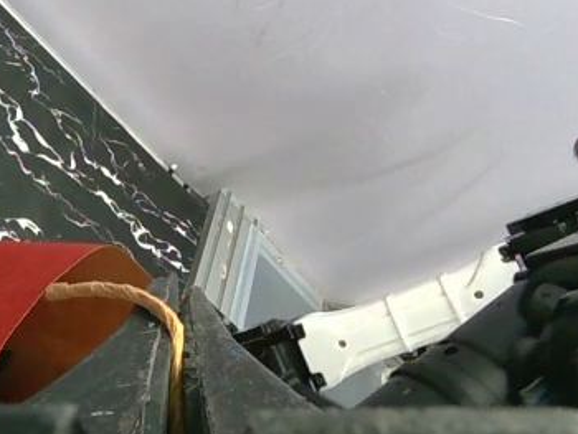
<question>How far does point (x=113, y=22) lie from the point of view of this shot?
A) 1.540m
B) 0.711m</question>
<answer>B)</answer>
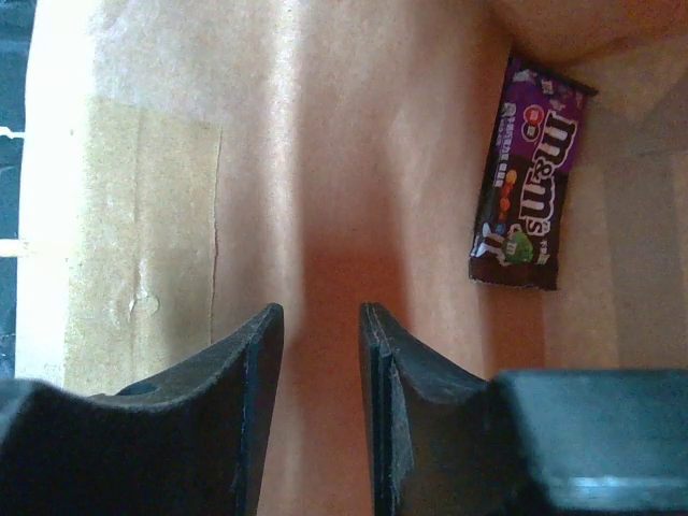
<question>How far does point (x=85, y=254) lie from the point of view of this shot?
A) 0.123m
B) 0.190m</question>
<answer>B)</answer>
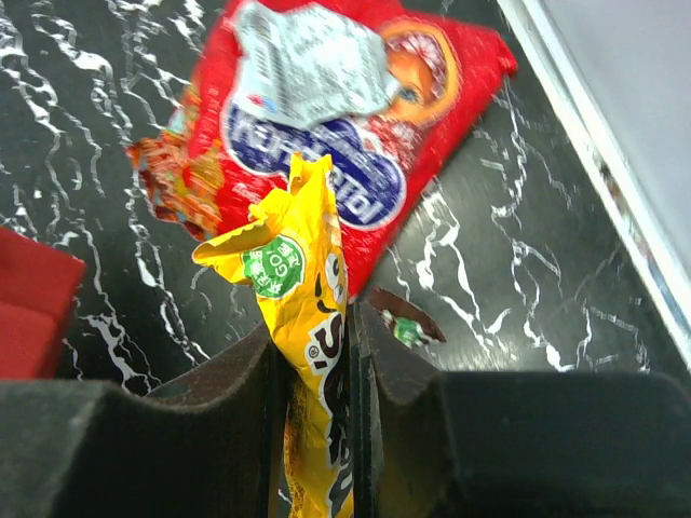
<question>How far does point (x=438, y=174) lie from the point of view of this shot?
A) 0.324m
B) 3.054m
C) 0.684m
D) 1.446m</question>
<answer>A)</answer>
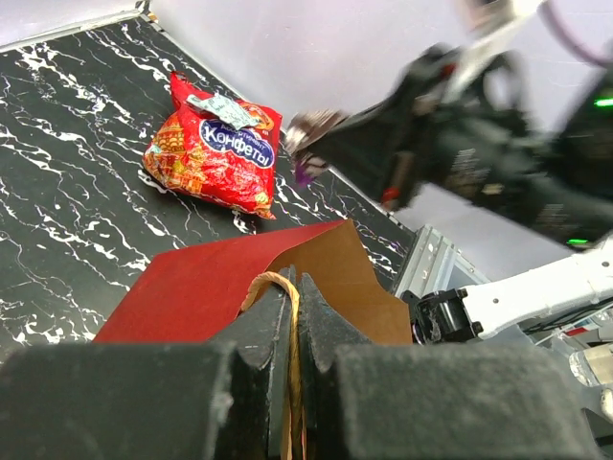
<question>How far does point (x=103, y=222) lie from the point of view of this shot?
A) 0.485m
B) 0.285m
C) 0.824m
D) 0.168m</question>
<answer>A)</answer>
